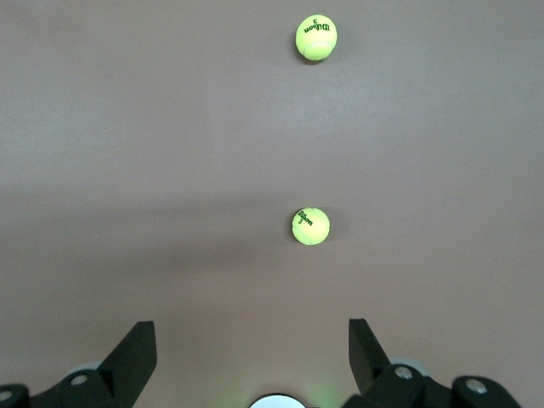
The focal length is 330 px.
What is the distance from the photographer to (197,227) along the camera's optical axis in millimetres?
644

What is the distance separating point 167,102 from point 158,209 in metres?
0.203

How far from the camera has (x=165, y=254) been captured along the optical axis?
2.150ft

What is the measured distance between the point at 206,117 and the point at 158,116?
0.290ft

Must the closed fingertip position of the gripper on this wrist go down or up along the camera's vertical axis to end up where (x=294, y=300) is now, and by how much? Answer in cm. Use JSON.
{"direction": "down", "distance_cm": 13.4}

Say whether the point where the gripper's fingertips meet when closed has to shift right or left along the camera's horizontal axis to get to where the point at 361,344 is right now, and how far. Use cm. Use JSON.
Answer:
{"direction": "right", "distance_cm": 4.5}

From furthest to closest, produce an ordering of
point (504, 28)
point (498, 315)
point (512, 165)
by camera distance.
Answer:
point (498, 315) → point (512, 165) → point (504, 28)

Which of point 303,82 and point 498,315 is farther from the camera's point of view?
point 498,315

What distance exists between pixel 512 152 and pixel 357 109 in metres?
0.302

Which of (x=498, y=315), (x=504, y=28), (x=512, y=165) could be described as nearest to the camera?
(x=504, y=28)

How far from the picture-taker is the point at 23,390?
0.099m

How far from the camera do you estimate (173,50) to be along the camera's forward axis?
0.584 meters

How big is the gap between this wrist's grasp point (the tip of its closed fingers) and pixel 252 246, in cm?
48.8

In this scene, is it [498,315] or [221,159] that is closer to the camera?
[221,159]

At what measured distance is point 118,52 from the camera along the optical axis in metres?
0.586

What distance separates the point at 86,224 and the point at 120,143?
0.178m

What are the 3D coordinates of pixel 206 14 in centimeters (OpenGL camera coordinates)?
(-11.9, 33.6, -57.2)

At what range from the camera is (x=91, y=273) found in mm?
665

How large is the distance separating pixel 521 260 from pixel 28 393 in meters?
0.788

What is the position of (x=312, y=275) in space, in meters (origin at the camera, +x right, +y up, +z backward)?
(0.077, -0.141, -0.660)

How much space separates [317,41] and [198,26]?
215 millimetres

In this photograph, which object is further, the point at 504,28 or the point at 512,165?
the point at 512,165

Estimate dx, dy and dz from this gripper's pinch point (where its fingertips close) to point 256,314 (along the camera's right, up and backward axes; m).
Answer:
(-0.026, -0.166, -0.514)

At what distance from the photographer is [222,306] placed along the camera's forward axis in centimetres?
67.5

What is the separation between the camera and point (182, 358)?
2.292ft

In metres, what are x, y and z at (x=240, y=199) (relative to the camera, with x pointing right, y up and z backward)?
(-0.065, 0.012, -0.633)

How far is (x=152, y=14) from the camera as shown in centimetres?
57.3
